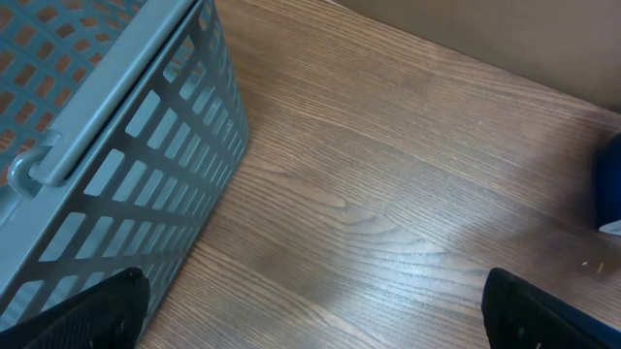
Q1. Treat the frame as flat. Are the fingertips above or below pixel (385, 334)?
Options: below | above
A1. above

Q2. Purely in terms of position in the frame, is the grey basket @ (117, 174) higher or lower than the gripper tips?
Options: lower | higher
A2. higher

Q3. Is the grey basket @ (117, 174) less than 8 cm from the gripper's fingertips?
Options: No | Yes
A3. No

